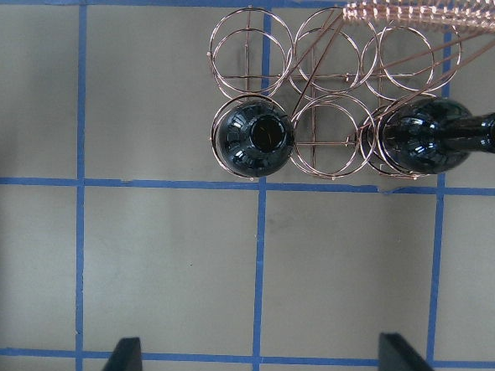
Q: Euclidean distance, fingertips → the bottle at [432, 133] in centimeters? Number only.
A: 26.6
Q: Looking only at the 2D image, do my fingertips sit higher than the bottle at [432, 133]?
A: no
